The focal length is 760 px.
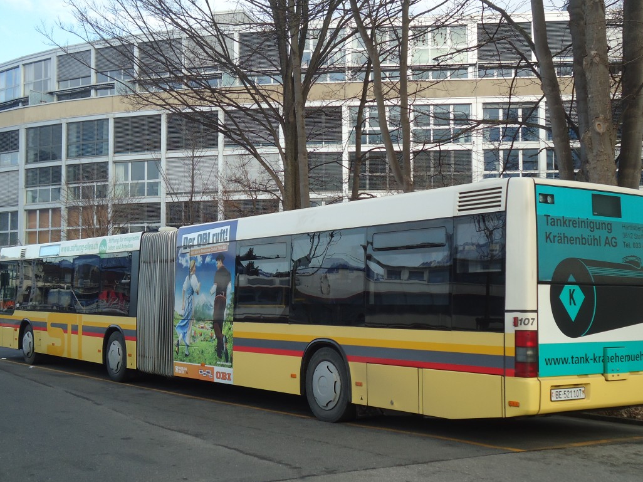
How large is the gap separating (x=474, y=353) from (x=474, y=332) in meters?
0.22

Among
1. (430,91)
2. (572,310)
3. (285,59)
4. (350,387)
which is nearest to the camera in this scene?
(572,310)

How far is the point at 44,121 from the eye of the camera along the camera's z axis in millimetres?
49481

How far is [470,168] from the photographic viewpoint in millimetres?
26139

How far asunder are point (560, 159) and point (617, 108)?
2806mm

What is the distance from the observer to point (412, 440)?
342 inches

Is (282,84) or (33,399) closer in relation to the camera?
(33,399)

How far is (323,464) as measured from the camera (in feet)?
23.9

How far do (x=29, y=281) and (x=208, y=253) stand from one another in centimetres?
820

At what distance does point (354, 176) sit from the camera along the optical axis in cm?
1722

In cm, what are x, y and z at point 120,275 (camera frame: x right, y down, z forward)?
(-412, 71, 1574)

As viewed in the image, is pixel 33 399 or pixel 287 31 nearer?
pixel 33 399

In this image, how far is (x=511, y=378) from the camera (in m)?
7.67

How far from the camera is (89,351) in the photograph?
16.8 meters

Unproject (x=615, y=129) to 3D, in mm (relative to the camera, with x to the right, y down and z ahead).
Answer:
(4622, -1756, 11965)

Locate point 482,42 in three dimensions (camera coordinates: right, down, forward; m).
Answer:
(3.02, -3.72, 14.35)

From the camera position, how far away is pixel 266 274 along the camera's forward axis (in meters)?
11.8

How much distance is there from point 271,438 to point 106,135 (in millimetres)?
40814

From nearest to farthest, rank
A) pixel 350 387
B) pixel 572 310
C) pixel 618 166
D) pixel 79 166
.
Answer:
pixel 572 310 < pixel 350 387 < pixel 618 166 < pixel 79 166

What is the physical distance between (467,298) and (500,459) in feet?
5.70

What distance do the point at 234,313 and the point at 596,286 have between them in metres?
6.06

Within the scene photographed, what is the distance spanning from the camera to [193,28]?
652 inches

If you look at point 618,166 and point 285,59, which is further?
point 285,59
